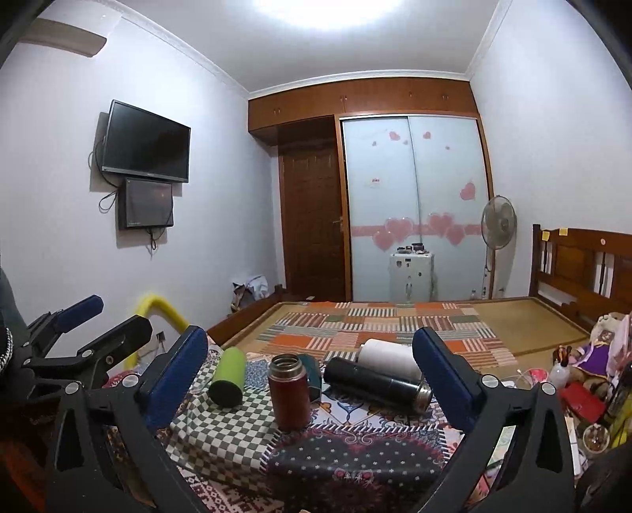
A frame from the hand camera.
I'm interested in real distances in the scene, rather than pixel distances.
direct distance the point at (288, 198)–the point at (351, 114) ... 4.5 ft
the point at (266, 74) observed depth ... 6.5 ft
the point at (485, 250) depth ... 6.3 ft
extra depth of the point at (288, 198) over the point at (280, 467) ... 9.4 ft
the point at (481, 349)-to-point at (351, 114) depth gap ... 4.4 ft
